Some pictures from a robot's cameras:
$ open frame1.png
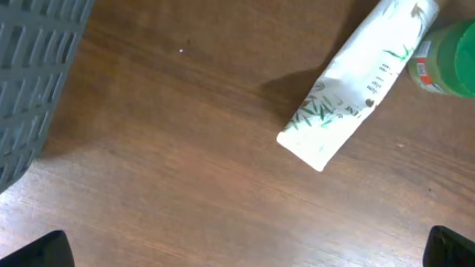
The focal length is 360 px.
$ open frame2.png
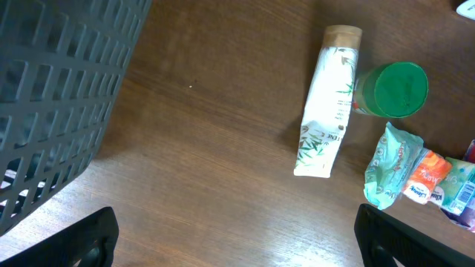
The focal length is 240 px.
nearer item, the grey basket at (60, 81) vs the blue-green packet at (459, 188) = The grey basket.
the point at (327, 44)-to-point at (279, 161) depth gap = 5.3 cm.
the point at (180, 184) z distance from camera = 37.6 cm.
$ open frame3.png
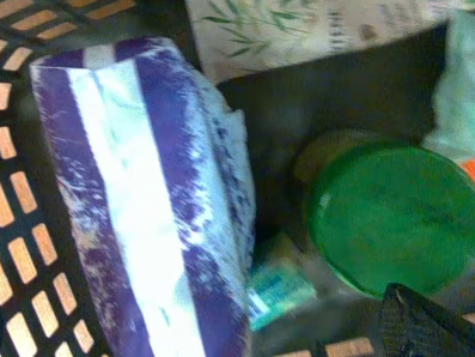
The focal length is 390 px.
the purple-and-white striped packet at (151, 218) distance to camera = 13.0 cm.
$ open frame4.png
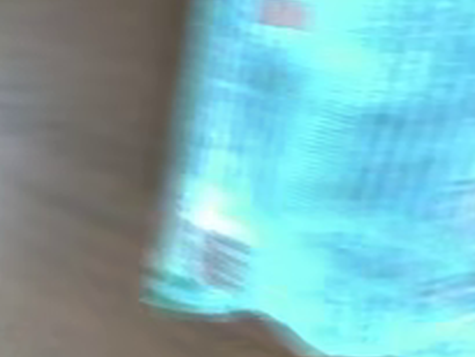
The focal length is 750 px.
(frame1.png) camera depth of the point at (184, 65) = 35.6 cm.
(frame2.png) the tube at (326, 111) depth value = 32.7 cm.
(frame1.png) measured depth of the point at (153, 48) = 35.3 cm.
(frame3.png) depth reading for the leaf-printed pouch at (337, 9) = 18.6 cm.
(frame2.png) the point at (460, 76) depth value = 36.5 cm.
